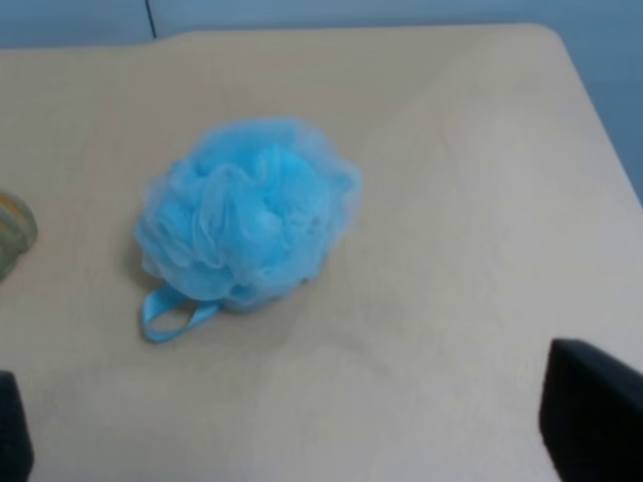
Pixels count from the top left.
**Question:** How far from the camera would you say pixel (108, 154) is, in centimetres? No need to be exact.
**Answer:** 54 cm

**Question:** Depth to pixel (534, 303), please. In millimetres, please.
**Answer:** 461 mm

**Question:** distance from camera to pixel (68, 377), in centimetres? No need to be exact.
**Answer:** 42 cm

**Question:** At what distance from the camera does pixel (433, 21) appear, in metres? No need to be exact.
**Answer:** 0.68 m

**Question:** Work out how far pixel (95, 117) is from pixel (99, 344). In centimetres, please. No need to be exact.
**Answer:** 24 cm

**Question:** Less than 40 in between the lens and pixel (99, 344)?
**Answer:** yes

